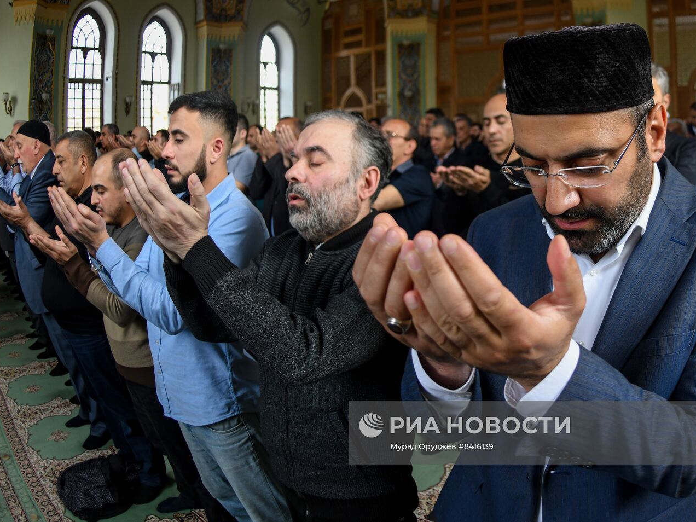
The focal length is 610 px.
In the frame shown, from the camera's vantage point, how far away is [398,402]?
1.61 metres

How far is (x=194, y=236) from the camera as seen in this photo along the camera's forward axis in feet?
4.98

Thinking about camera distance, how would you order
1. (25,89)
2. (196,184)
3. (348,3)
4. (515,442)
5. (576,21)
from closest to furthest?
(515,442), (196,184), (25,89), (576,21), (348,3)

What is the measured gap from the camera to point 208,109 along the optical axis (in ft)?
7.67

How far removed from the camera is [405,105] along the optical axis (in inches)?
578

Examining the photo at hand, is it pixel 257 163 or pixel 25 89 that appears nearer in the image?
pixel 257 163

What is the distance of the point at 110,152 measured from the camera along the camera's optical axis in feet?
9.61

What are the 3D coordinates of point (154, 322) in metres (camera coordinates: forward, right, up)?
(1.95, -0.62, -0.20)

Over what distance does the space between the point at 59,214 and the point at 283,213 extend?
2436mm

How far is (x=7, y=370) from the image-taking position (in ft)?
15.9

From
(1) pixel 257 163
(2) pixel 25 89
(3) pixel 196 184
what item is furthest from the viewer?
(2) pixel 25 89

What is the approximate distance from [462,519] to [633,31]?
3.23 feet

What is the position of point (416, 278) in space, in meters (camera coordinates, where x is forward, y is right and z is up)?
(0.77, 0.09, -0.02)

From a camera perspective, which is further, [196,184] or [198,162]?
[198,162]

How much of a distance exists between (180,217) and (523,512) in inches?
39.5

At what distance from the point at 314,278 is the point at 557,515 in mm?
836

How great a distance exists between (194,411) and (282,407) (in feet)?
1.92

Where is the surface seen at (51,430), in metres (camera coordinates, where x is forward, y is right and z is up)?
(3.76, -1.84, -1.05)

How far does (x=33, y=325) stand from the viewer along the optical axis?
19.4 feet

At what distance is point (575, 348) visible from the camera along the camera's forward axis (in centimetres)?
87

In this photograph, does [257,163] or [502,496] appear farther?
[257,163]

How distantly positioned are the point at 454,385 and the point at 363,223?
83 centimetres

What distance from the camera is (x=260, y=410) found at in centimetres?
193
